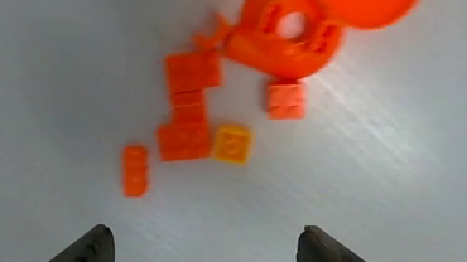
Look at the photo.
<question>width check, the small yellow-orange square brick vs 3.2 cm: is it wider</question>
<answer>No</answer>
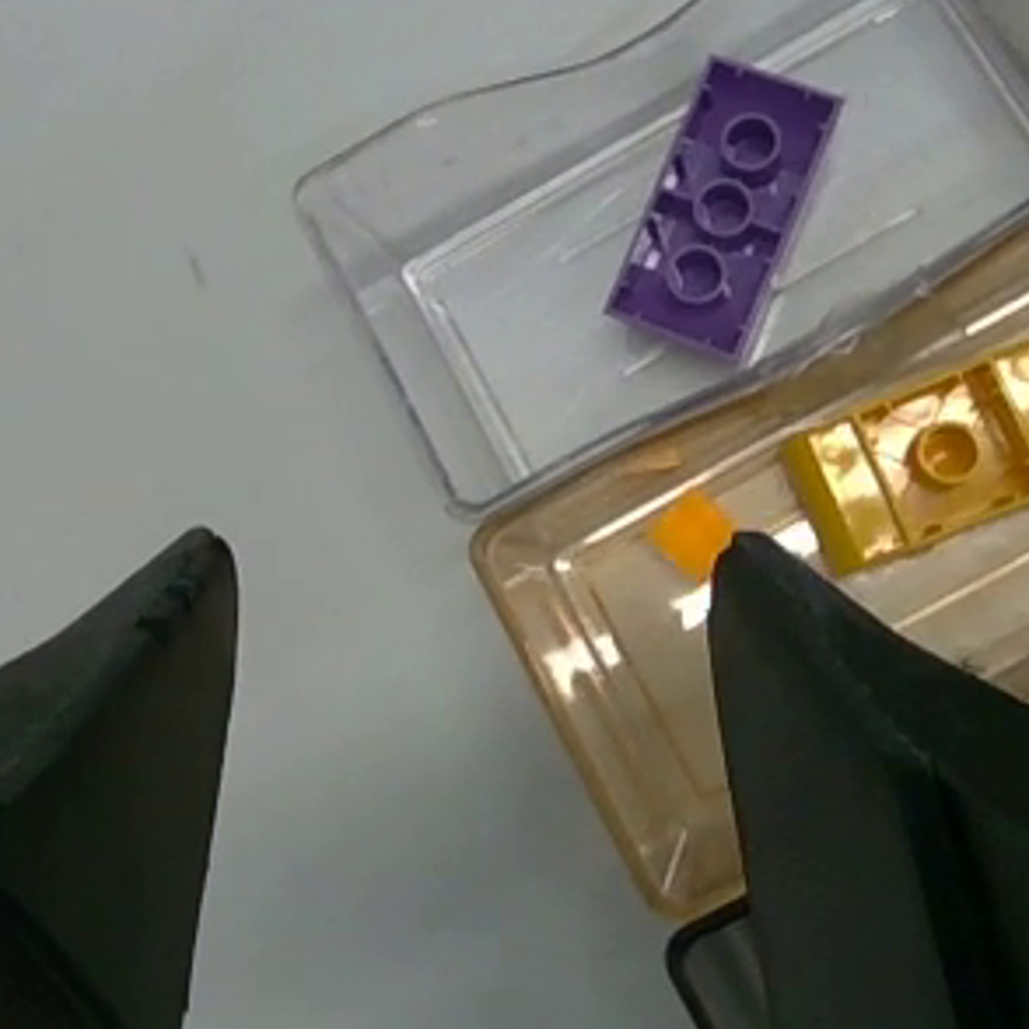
<question>width check, the thin purple lego vs 1 cm: is it wider</question>
<answer>Yes</answer>
